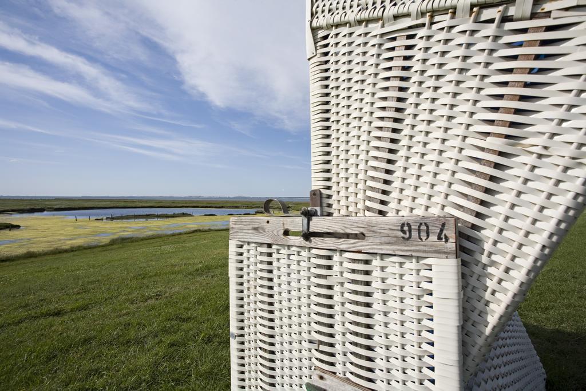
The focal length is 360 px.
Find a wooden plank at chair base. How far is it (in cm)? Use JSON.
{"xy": [356, 234], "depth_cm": 84.9}
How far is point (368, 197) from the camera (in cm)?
89.8
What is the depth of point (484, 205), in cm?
74.8
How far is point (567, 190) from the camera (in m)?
0.672
